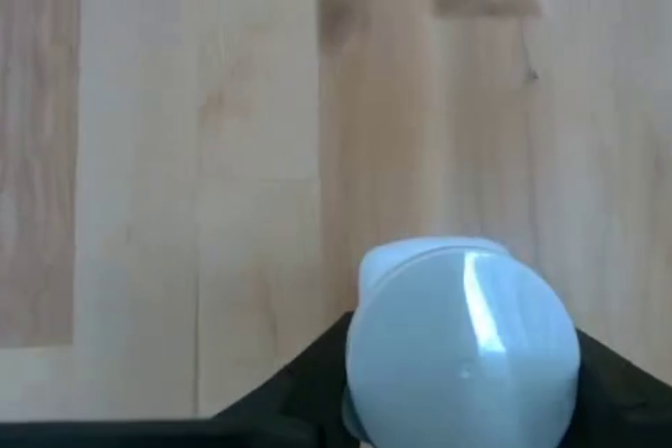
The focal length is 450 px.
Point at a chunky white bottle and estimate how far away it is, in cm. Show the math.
Location: (464, 360)
Edge pixels: (347, 364), (579, 364)
Span in pixels = 579 − 347 = 232 px
Physical span ≈ 4.0 cm
Depth = focal length × physical span ÷ span in pixels = 450 × 4.0 ÷ 232 = 7.8 cm
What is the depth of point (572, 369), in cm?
7.7
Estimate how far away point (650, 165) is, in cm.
16.8
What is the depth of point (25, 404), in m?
0.154
